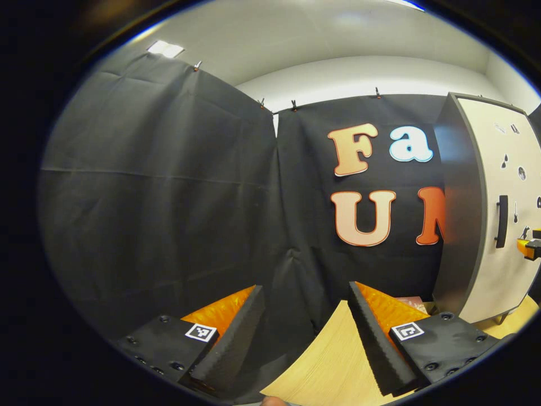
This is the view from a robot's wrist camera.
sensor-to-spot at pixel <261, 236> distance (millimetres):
823
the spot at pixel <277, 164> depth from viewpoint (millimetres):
1028
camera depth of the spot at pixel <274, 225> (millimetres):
916
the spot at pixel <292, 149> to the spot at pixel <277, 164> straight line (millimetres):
143
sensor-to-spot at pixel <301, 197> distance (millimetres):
1012
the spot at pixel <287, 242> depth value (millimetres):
982
